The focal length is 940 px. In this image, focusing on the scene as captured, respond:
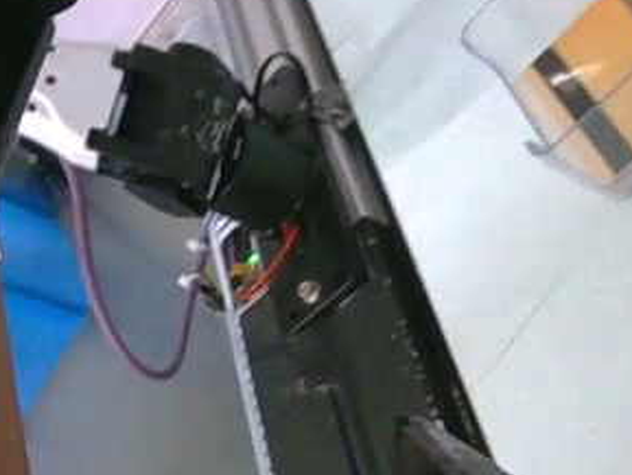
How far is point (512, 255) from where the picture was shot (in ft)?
1.60

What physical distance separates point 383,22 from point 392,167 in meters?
0.11

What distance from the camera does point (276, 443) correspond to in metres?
0.56

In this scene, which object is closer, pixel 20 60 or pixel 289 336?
pixel 20 60

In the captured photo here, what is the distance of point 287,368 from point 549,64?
0.23 m

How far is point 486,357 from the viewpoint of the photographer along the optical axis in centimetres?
47.8

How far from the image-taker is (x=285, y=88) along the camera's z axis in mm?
660

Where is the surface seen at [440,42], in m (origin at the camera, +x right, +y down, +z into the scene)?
(0.071, -0.114, 0.583)

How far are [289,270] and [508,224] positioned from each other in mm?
156

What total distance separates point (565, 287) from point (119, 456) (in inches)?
14.75

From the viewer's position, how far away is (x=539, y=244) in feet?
1.57

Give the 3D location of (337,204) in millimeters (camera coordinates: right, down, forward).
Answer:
(11, -19, 584)

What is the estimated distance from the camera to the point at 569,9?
1.634 feet

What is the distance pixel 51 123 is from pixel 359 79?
0.21m

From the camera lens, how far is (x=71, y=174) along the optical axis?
0.85m

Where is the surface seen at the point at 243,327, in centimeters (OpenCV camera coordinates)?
(-4.9, 6.0, 62.1)

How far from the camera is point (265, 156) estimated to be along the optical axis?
0.58 metres

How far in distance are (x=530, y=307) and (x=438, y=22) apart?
0.20 metres

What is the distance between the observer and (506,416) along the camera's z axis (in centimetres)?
45.7
